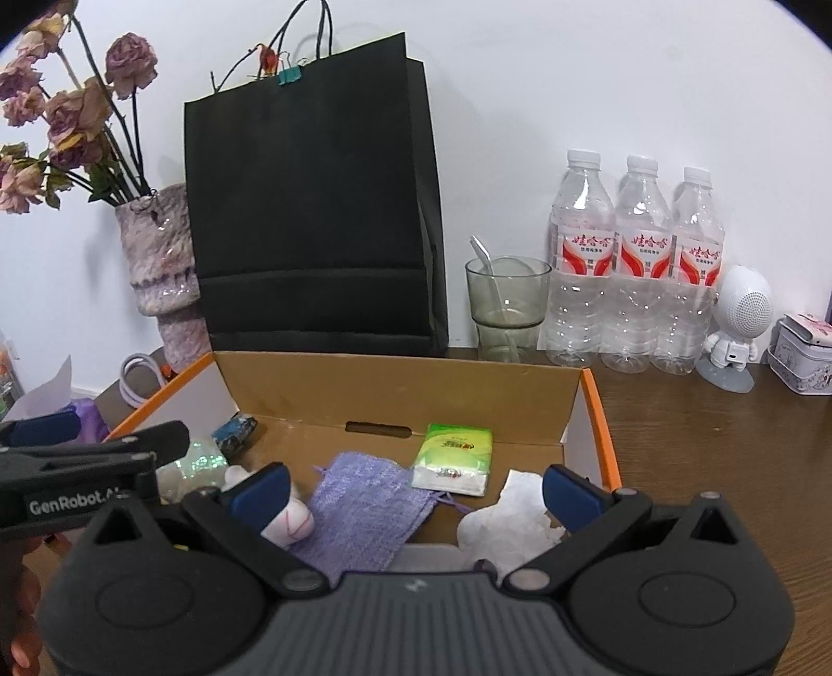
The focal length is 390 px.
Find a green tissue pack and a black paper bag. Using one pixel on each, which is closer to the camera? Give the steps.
Green tissue pack: pixel (452, 460), depth: about 24.8 cm
Black paper bag: pixel (313, 181), depth: about 30.2 cm
Depths: 24.8 < 30.2
Answer: green tissue pack
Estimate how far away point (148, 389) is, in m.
0.423
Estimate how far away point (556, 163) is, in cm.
34.4
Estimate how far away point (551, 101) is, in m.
0.308
